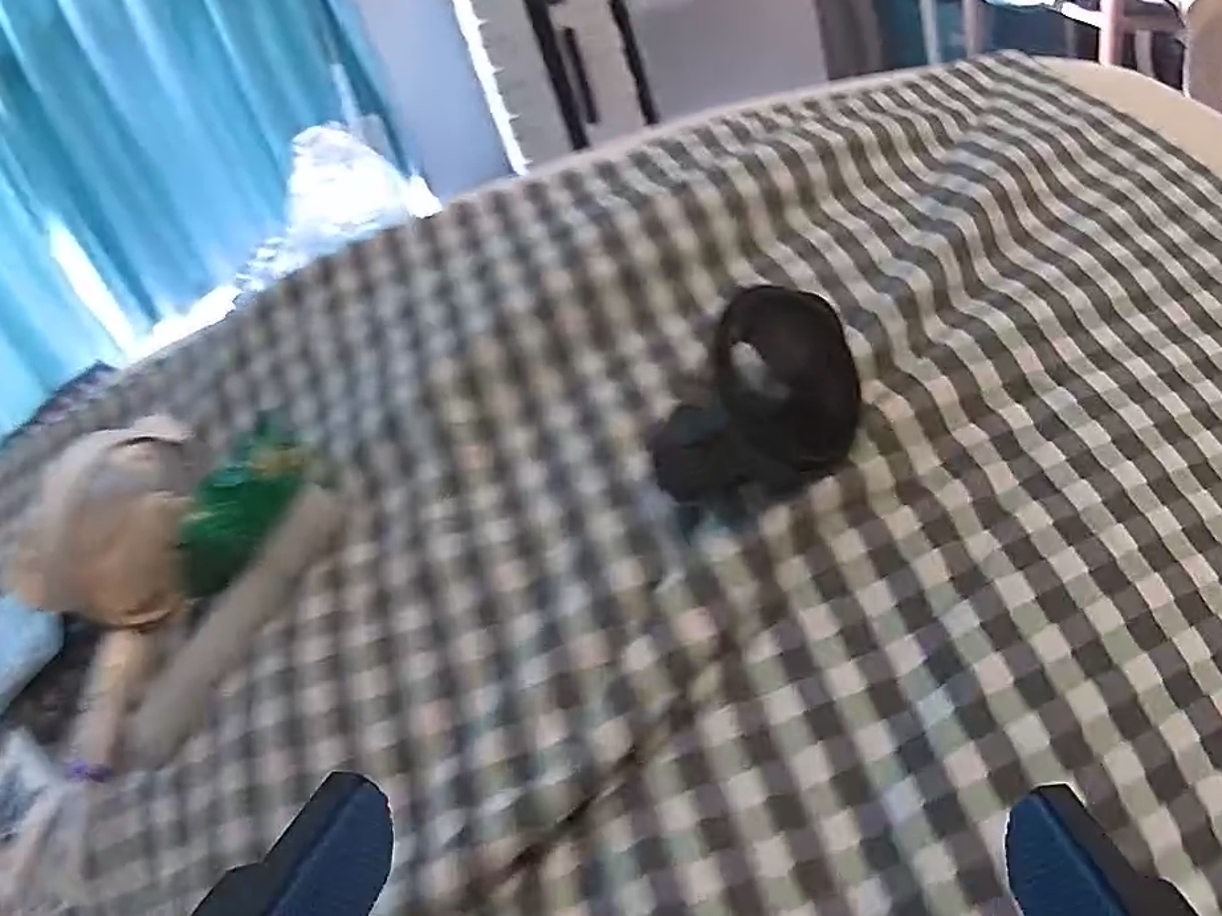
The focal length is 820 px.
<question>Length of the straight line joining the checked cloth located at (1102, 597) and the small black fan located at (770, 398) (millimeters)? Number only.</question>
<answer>113</answer>
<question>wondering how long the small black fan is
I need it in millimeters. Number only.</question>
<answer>79</answer>
